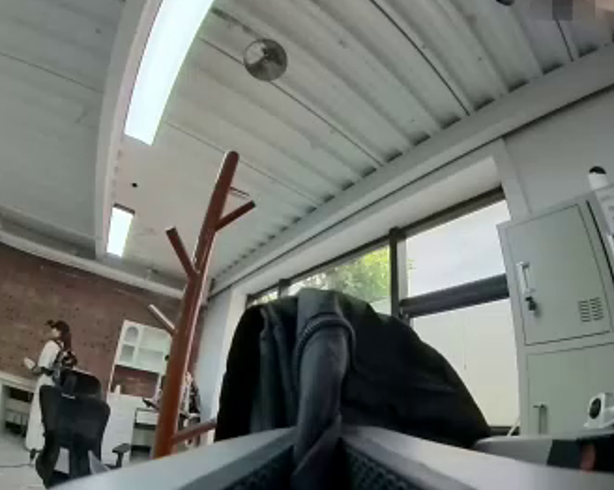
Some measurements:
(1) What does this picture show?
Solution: It shows a tilted, low view of an office with a wooden coat rack, dark fabric draped in front of the windows, a grey metal cabinet and people in the background.
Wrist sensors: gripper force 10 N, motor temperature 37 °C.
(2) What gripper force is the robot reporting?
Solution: The gripper force is 10 N.
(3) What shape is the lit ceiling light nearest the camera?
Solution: A long rectangle
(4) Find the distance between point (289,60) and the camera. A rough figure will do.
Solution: 1.6 m
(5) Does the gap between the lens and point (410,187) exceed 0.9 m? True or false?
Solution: true
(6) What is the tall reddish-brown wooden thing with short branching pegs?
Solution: A coat rack
